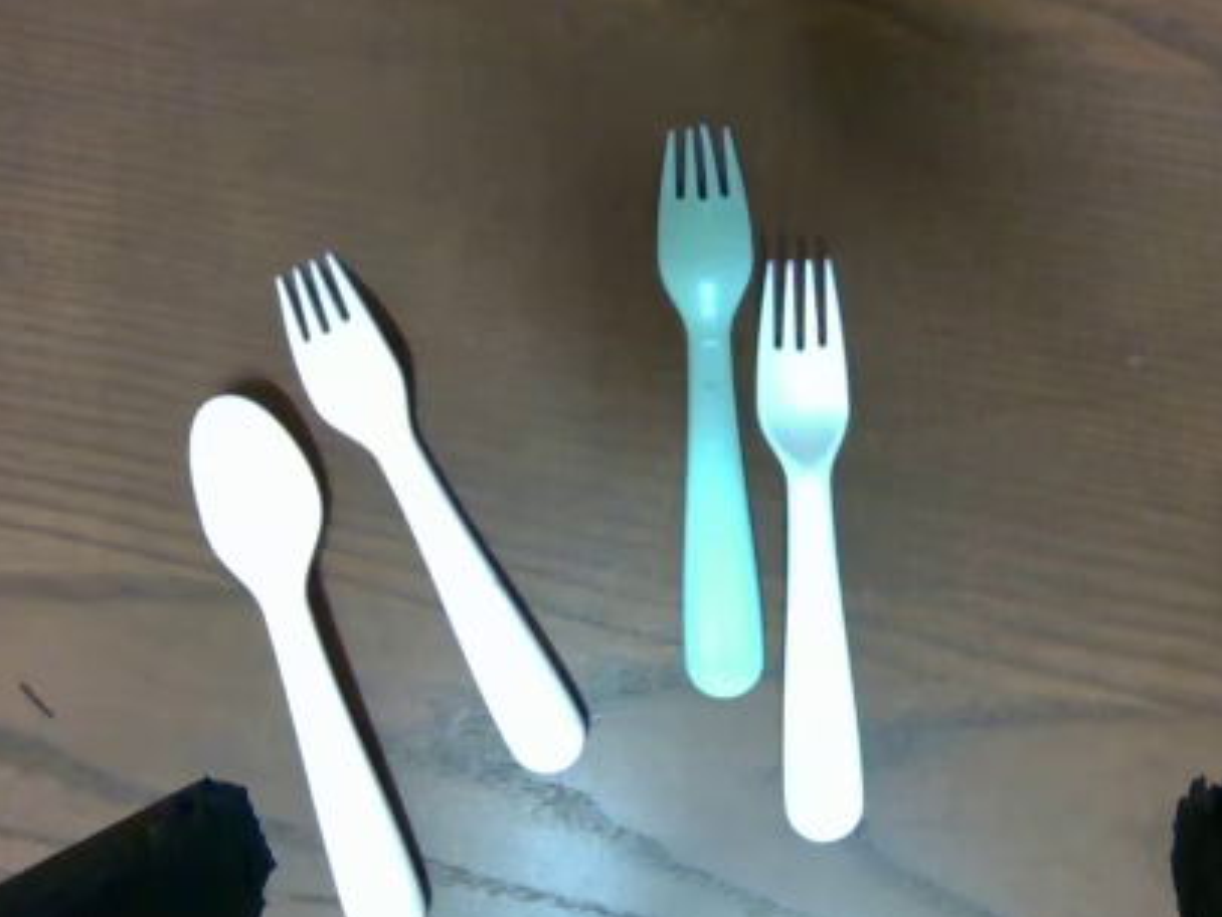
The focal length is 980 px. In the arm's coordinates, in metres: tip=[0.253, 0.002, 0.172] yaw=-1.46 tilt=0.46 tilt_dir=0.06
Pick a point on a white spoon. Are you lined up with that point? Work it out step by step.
White spoon: at (254, 487)
Spot straight below the gripper: (688, 615)
Gap right in the picture ≈ -0.121 m
Gap up in the picture ≈ 0.036 m
Picture right, in the arm's axes = (cos(yaw), sin(yaw)) = (cos(-1.46), sin(-1.46)) = (0.111, -0.994)
Picture up, in the arm's axes = (-sin(yaw), cos(yaw)) = (0.994, 0.111)
Move = gap right × picture right + gap up × picture up = -0.121 × (0.111, -0.994) + 0.036 × (0.994, 0.111) = (0.022, 0.124) m
Target = tip + move = (0.253, 0.002) + (0.022, 0.124) = (0.275, 0.126) m
Length of the move = √(0.022² + 0.124²) = 0.126 m
Lined up (within 0.02 m)? 0.126 ≥ 0.02, so no
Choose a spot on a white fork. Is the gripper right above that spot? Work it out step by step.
White fork: at (342, 351)
Spot straight below the gripper: (688, 615)
Gap right in the picture ≈ -0.095 m
Gap up in the picture ≈ 0.074 m
Picture right, in the arm's axes = (cos(yaw), sin(yaw)) = (cos(-1.46), sin(-1.46)) = (0.111, -0.994)
Picture up, in the arm's axes = (-sin(yaw), cos(yaw)) = (0.994, 0.111)
Move = gap right × picture right + gap up × picture up = -0.095 × (0.111, -0.994) + 0.074 × (0.994, 0.111) = (0.063, 0.103) m
Target = tip + move = (0.253, 0.002) + (0.063, 0.103) = (0.316, 0.105) m
Length of the move = √(0.063² + 0.103²) = 0.121 m
Lined up (within 0.02 m)? 0.121 ≥ 0.02, so no
